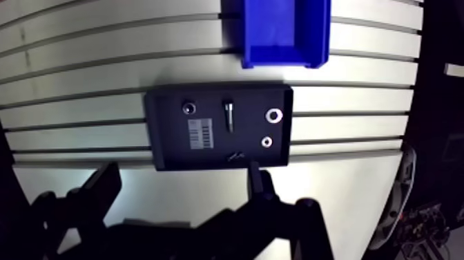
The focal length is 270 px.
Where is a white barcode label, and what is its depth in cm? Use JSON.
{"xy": [200, 126], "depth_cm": 40.1}
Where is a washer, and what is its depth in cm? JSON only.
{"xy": [274, 110], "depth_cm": 39.0}
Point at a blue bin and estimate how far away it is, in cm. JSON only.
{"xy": [287, 23], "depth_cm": 34.0}
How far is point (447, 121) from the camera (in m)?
1.45
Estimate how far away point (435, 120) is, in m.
1.45
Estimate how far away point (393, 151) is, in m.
0.44
